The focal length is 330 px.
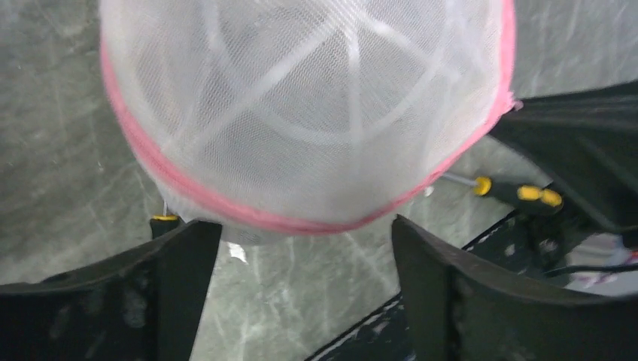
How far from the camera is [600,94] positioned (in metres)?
0.131

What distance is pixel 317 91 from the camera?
0.115m

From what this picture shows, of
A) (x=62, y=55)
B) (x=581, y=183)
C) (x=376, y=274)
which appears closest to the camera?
(x=581, y=183)

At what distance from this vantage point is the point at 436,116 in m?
0.137

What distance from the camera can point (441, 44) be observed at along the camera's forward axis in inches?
4.94

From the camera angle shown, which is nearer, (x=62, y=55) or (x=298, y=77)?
(x=298, y=77)

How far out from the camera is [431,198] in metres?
0.301

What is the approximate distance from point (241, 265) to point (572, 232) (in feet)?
1.189

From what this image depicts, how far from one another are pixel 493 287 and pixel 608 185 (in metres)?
0.119

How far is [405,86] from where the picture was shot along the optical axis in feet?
0.413

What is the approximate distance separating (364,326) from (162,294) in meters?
0.230

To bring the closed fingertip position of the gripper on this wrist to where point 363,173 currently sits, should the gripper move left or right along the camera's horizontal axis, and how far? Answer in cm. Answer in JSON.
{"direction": "right", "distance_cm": 2.5}

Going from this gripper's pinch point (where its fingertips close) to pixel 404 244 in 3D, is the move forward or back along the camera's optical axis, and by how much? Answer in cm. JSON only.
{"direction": "back", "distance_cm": 1.9}

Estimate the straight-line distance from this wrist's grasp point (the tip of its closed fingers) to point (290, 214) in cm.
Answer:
2.0

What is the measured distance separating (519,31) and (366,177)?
300mm

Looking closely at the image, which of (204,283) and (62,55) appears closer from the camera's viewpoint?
(204,283)

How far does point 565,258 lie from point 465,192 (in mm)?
163

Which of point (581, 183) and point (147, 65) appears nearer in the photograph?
point (147, 65)

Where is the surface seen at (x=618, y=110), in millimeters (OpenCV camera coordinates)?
(116, -28, 124)

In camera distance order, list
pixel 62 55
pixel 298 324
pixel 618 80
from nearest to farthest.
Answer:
1. pixel 62 55
2. pixel 298 324
3. pixel 618 80

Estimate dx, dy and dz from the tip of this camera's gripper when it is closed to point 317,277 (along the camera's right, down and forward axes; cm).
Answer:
(0.5, 6.0, 11.7)

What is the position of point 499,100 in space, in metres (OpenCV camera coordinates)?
(0.080, -0.036, 0.143)

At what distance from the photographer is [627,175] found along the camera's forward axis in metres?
0.135

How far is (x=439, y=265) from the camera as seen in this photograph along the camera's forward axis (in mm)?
93

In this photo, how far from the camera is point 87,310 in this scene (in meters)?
0.065

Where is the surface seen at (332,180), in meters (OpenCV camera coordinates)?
(0.006, -0.001, 0.131)

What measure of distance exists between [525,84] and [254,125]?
1.088 ft
